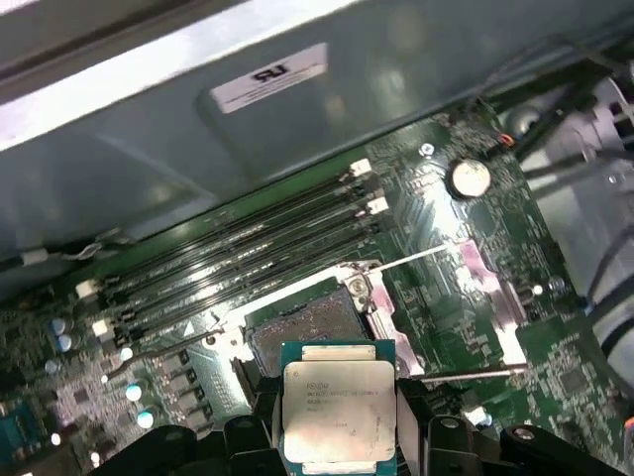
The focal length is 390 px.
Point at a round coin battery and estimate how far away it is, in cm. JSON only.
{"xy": [471, 178], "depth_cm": 20.7}
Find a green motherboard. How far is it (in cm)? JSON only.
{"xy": [446, 288], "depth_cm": 21.2}
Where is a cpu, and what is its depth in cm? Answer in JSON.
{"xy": [336, 407], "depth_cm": 14.9}
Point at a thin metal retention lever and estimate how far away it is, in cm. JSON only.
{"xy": [401, 261], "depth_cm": 21.1}
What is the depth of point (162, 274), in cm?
20.6
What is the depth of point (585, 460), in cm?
9.3
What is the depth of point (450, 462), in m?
0.091
